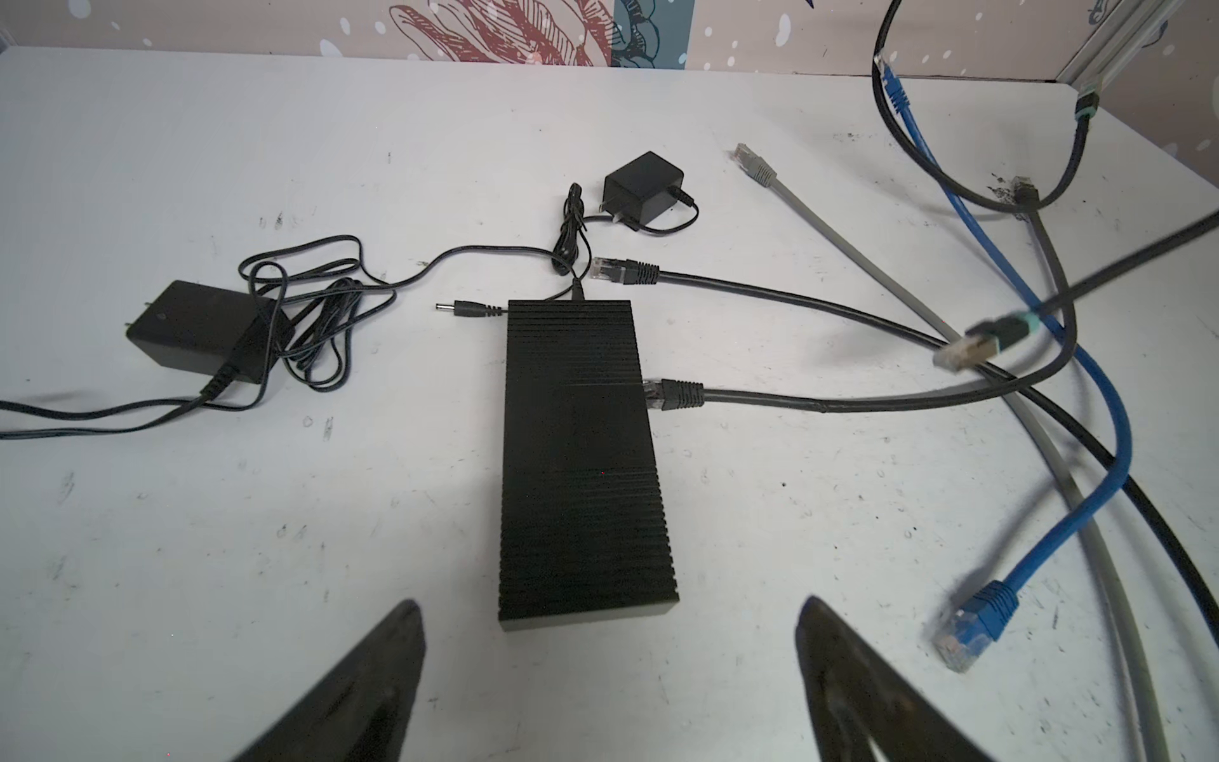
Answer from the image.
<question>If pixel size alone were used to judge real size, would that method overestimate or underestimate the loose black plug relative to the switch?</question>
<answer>Underestimate.</answer>
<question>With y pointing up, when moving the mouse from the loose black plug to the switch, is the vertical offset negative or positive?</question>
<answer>Negative.</answer>
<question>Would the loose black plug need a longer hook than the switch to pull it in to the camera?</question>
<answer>Yes.</answer>
